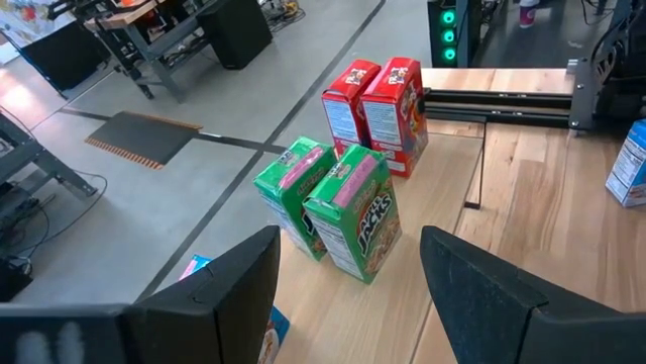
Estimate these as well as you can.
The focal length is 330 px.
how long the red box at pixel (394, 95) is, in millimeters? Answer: Looks like 134 mm.
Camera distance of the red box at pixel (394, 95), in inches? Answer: That's 13 in.
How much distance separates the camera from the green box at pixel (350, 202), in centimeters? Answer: The depth is 26 cm.
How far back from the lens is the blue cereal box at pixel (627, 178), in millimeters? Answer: Estimated at 431 mm.
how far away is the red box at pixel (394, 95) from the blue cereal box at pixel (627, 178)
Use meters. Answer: ~0.36 m
